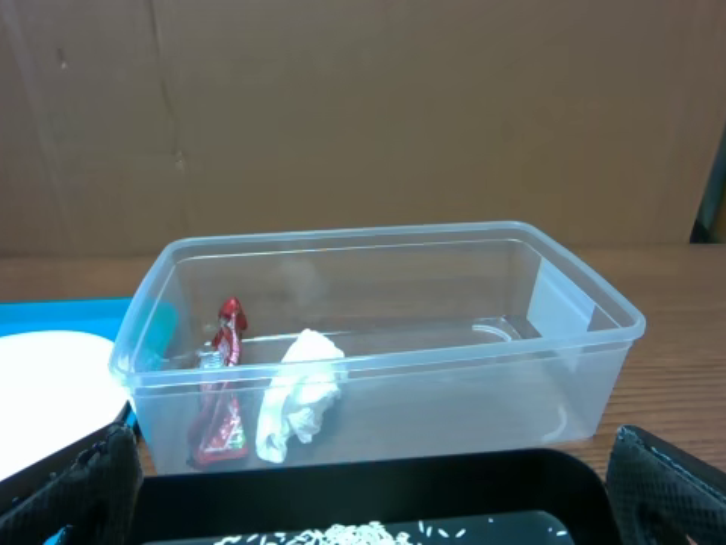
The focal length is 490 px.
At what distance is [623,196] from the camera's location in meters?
0.643

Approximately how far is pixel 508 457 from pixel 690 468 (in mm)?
221

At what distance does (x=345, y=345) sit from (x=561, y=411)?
195 millimetres

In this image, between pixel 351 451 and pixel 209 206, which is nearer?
pixel 351 451

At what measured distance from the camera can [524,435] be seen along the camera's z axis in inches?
13.05

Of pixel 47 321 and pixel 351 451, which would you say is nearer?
pixel 351 451

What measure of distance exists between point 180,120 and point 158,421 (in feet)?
1.288

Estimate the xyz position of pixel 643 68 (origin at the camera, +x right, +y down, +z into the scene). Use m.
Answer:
(0.334, -0.242, 0.572)

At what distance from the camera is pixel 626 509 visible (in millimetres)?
87

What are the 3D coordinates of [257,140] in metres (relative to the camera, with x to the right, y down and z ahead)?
(-0.123, -0.155, 0.575)

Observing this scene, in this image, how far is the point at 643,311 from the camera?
1.666 ft

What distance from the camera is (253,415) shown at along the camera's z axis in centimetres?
28.3

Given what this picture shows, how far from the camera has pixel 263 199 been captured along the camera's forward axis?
1.997 feet

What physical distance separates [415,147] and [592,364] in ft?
1.196

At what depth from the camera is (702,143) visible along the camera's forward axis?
618 mm

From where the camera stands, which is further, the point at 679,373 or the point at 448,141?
the point at 448,141

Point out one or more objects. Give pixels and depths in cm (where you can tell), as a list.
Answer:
- tub (557, 324)
- black tray (390, 485): 27.4 cm
- wrapper (221, 397): 27.2 cm

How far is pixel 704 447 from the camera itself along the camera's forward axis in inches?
13.45
